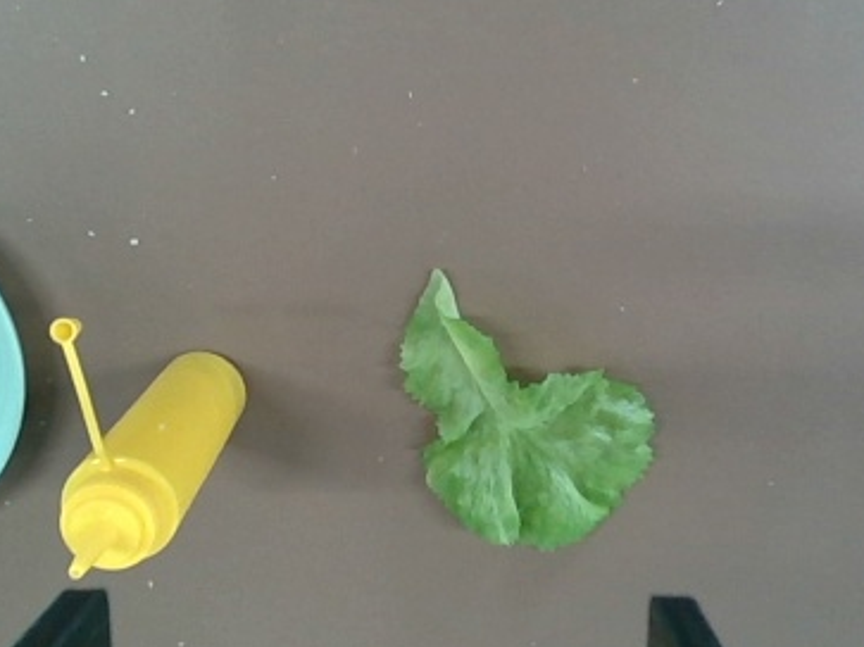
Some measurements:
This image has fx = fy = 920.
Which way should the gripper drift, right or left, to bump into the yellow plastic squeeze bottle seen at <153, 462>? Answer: left
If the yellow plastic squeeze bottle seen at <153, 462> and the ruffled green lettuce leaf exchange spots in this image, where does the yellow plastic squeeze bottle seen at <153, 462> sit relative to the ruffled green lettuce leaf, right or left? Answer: right
